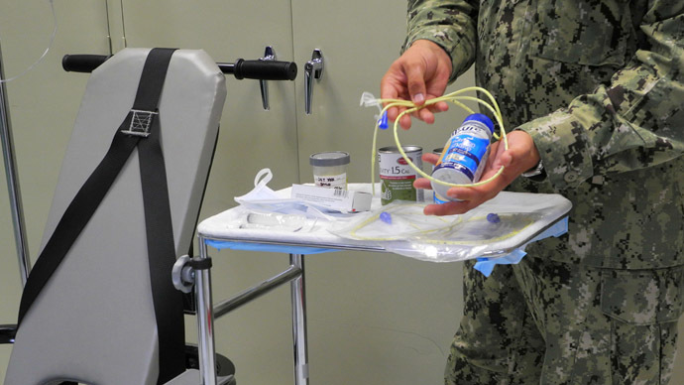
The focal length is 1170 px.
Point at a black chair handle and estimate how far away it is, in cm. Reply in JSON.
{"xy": [224, 66], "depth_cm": 230.4}
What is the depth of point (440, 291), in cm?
274.7
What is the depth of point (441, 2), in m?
2.193
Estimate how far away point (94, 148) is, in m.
2.257
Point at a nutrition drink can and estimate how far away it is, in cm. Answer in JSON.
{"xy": [463, 155], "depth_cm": 172.9}
